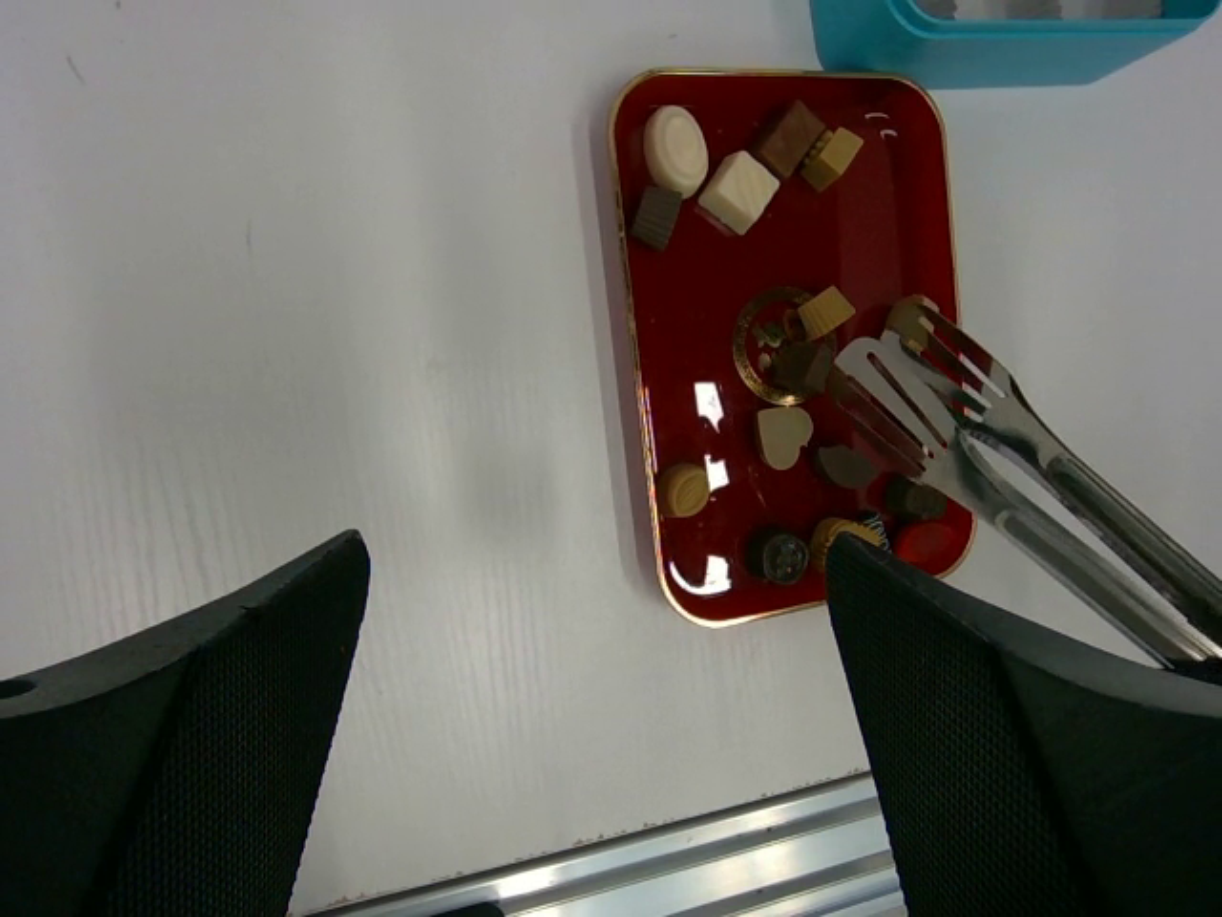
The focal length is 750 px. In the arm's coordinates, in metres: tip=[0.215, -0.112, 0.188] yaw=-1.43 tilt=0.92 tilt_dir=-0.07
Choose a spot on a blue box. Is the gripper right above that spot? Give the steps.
Blue box: at (892, 37)
Spot straight below the gripper: (487, 509)
Gap right in the image ≈ 0.163 m
Gap up in the image ≈ 0.202 m
Image right, in the arm's axes = (cos(yaw), sin(yaw)) = (cos(-1.43), sin(-1.43)) = (0.140, -0.990)
Image up, in the arm's axes = (-sin(yaw), cos(yaw)) = (0.990, 0.140)
Move = gap right · image right + gap up · image up = 0.163 · (0.140, -0.990) + 0.202 · (0.990, 0.140) = (0.223, -0.133) m
New position = tip + move = (0.215, -0.112) + (0.223, -0.133) = (0.438, -0.245) m
Distance to move = √(0.223² + (-0.133)²) = 0.260 m
Lined up (within 0.02 m)? 0.260 ≥ 0.02, so no
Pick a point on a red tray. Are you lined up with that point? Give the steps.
Red tray: at (871, 237)
Spot straight below the gripper: (487, 509)
Gap right in the image ≈ 0.182 m
Gap up in the image ≈ 0.130 m
Image right, in the arm's axes = (cos(yaw), sin(yaw)) = (cos(-1.43), sin(-1.43)) = (0.140, -0.990)
Image up, in the arm's axes = (-sin(yaw), cos(yaw)) = (0.990, 0.140)
Move = gap right · image right + gap up · image up = 0.182 · (0.140, -0.990) + 0.130 · (0.990, 0.140) = (0.154, -0.162) m
New position = tip + move = (0.215, -0.112) + (0.154, -0.162) = (0.369, -0.274) m
Distance to move = √(0.154² + (-0.162)²) = 0.224 m
Lined up (within 0.02 m)? 0.224 ≥ 0.02, so no
